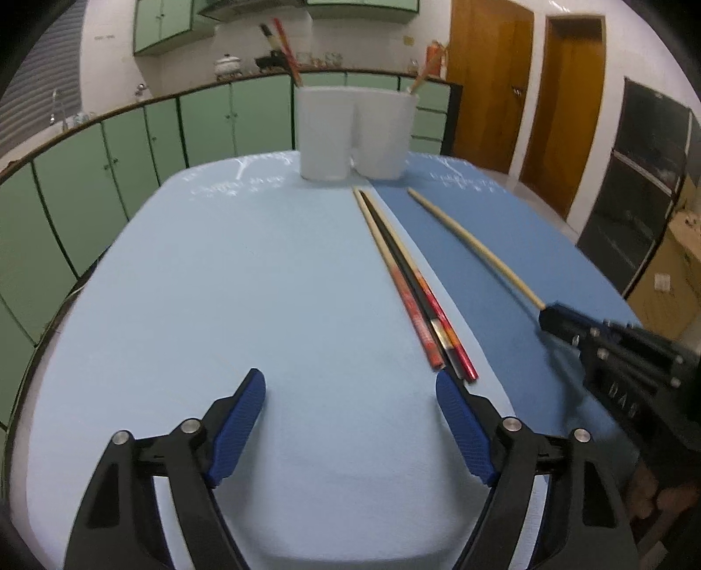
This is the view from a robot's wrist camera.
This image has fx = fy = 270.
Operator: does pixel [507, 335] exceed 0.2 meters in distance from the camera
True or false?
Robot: false
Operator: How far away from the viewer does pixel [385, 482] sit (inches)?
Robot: 3.7 inches
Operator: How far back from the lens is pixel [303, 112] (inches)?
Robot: 10.1 inches
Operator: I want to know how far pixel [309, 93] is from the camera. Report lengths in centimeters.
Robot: 23.5 centimeters
